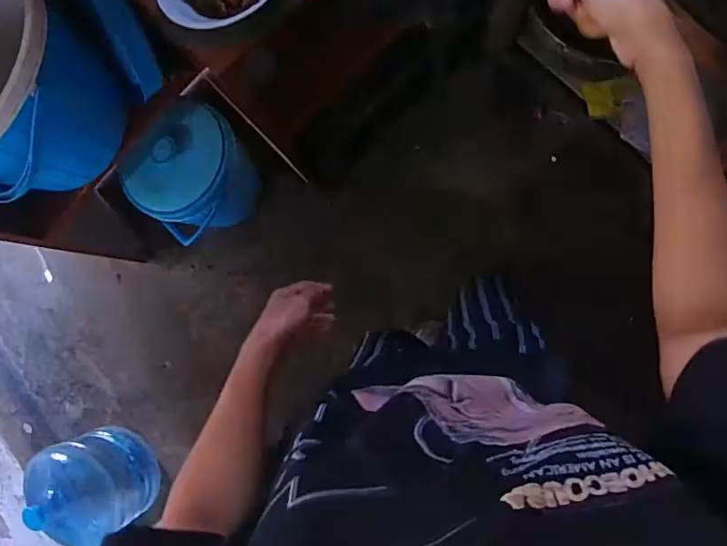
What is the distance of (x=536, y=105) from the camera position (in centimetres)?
122.0

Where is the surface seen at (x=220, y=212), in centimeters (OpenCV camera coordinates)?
(-31.4, -13.0, 117.9)

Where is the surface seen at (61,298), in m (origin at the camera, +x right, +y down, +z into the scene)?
(-0.905, 0.092, 1.477)

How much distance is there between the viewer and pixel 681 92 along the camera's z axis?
1.010 ft

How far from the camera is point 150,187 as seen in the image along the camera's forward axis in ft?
3.581

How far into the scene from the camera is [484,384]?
1.396 feet

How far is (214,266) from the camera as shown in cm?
145.4

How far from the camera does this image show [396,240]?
4.357 ft

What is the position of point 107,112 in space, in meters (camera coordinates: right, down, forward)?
(-0.462, -0.277, 0.883)

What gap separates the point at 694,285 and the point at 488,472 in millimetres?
207

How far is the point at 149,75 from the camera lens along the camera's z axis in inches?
31.13

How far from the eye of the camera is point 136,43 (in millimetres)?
749

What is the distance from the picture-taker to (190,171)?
1083mm

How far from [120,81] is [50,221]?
30.3 cm
